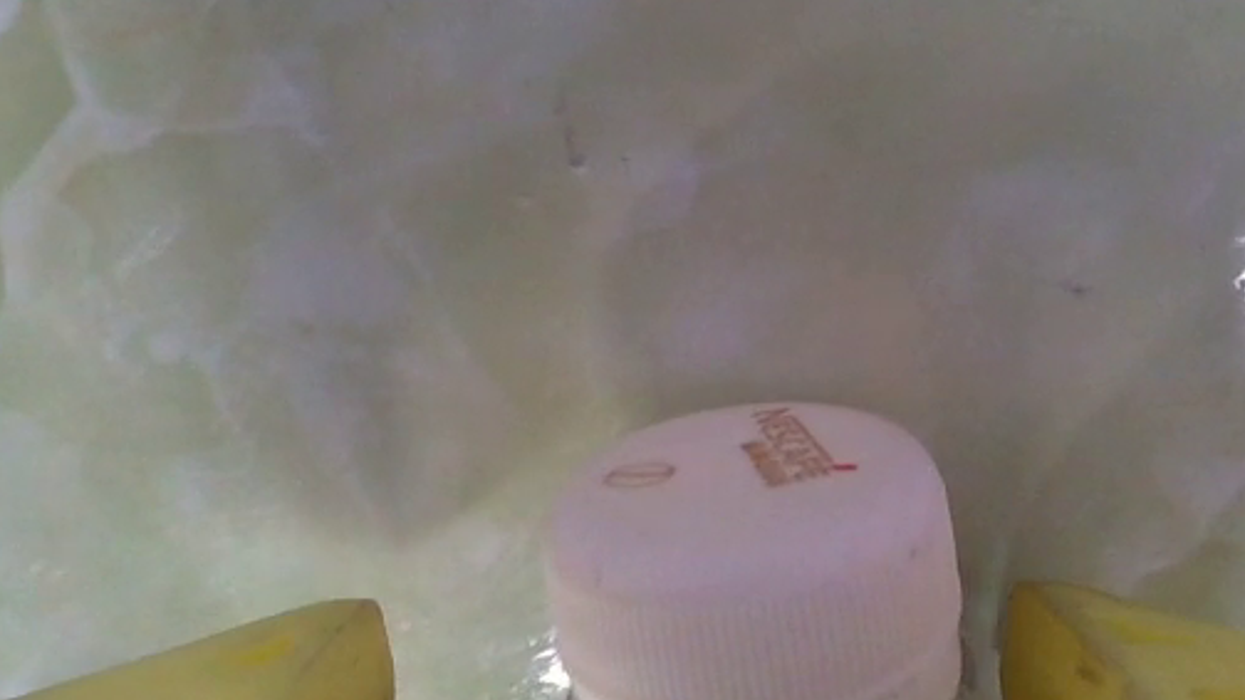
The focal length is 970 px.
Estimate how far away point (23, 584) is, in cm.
11.7
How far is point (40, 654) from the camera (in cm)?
12.1
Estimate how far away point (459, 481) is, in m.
0.100
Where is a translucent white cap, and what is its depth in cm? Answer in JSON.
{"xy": [751, 562], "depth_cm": 6.9}
